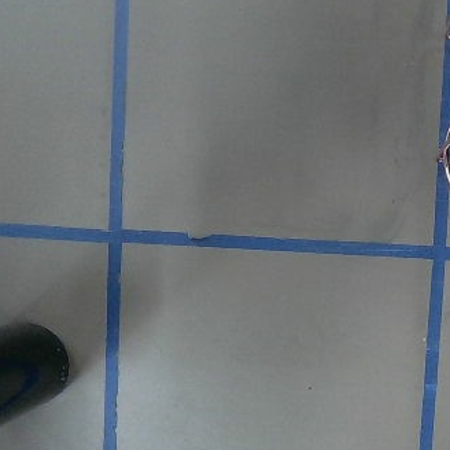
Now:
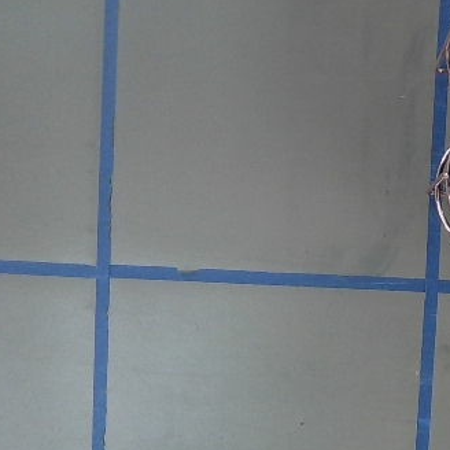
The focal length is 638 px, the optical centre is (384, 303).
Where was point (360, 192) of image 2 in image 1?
[369, 159]
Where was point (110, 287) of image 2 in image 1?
[122, 252]
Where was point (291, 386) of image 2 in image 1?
[300, 351]
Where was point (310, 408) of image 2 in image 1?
[318, 372]
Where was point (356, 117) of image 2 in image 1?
[365, 83]
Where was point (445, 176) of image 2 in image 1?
out of view
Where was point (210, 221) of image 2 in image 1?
[220, 187]
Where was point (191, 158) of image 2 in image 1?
[202, 124]
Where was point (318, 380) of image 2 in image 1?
[327, 345]
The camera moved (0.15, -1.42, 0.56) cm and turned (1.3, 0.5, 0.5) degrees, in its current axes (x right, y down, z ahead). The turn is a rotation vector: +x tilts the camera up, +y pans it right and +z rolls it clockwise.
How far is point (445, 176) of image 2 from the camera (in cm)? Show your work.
Same point in image 1: out of view, so can't triangulate
Estimated depth ≈ 37.1 cm
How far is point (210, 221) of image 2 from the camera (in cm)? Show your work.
Same point in image 1: (220, 187)
Lens distortion: small
Corrected for the turn = (220, 187) rotated by (-1.3, -0.5, -0.5) degrees = (214, 203)
Disparity in y = 203 - 221 = -18 px
Pixels from centre = 203 - 303 = -100 px
Depth = (focal length × move down - pixels from centre × move ahead) / disparity = (638 × (-1.42) - (-100) × 0.56) / (-18) = (-905.96 - (-56)) / (-18) = -849.96 / (-18) = 47.2 cm
